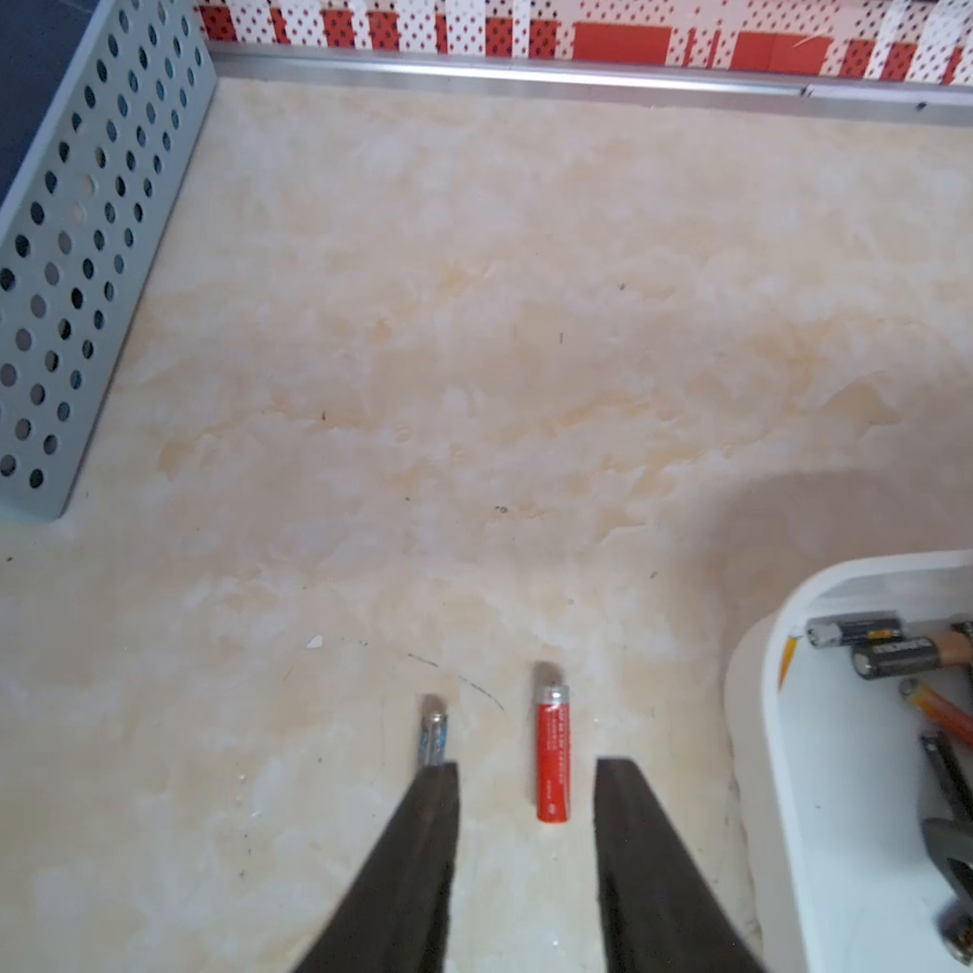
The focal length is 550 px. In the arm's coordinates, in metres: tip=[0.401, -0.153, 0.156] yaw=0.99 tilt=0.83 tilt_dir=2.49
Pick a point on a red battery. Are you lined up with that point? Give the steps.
Red battery: at (552, 755)
Spot straight below the gripper: (494, 736)
Gap right in the image: about 0.023 m
Gap up in the image: about -0.006 m
Image right, in the arm's axes = (cos(yaw), sin(yaw)) = (cos(0.99), sin(0.99)) = (0.549, 0.836)
Image up, in the arm's axes = (-sin(yaw), cos(yaw)) = (-0.836, 0.549)
Move = gap right * image right + gap up * image up = 0.023 * (0.549, 0.836) + (-0.006) * (-0.836, 0.549) = (0.018, 0.016) m
New position = tip + move = (0.401, -0.153) + (0.018, 0.016) = (0.419, -0.137) m
Distance to move = sqrt(0.018^2 + 0.016^2) = 0.024 m
Lined up (within 0.02 m)? 0.024 >= 0.02, so no
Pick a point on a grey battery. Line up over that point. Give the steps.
Grey battery: at (431, 740)
Spot straight below the gripper: (494, 736)
Gap right in the image: about -0.026 m
Gap up in the image: about 0.000 m
Image right, in the arm's axes = (cos(yaw), sin(yaw)) = (cos(0.99), sin(0.99)) = (0.549, 0.836)
Image up, in the arm's axes = (-sin(yaw), cos(yaw)) = (-0.836, 0.549)
Move = gap right * image right + gap up * image up = -0.026 * (0.549, 0.836) + 0.000 * (-0.836, 0.549) = (-0.014, -0.022) m
New position = tip + move = (0.401, -0.153) + (-0.014, -0.022) = (0.387, -0.175) m
Distance to move = sqrt((-0.014)^2 + (-0.022)^2) = 0.026 m
Lined up already (within 0.02 m)? 0.026 >= 0.02, so no
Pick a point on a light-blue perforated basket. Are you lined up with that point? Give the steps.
Light-blue perforated basket: at (48, 278)
Spot straight below the gripper: (494, 736)
Gap right in the image: about -0.187 m
Gap up in the image: about 0.167 m
Image right, in the arm's axes = (cos(yaw), sin(yaw)) = (cos(0.99), sin(0.99)) = (0.549, 0.836)
Image up, in the arm's axes = (-sin(yaw), cos(yaw)) = (-0.836, 0.549)
Move = gap right * image right + gap up * image up = -0.187 * (0.549, 0.836) + 0.167 * (-0.836, 0.549) = (-0.242, -0.065) m
New position = tip + move = (0.401, -0.153) + (-0.242, -0.065) = (0.159, -0.218) m
Distance to move = sqrt((-0.242)^2 + (-0.065)^2) = 0.251 m
Lined up (within 0.02 m)? 0.251 >= 0.02, so no
